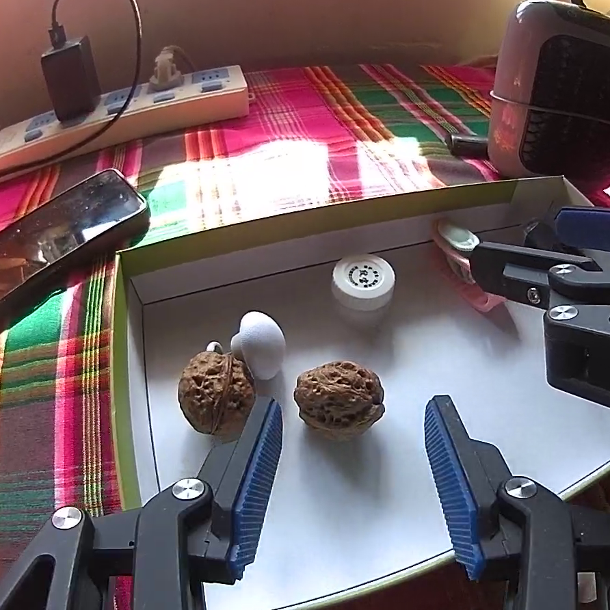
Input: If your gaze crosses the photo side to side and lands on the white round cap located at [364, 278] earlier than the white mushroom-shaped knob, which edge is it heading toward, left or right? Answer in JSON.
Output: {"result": "left"}
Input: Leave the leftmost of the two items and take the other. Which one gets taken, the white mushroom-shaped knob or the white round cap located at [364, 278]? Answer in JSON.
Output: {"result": "the white round cap"}
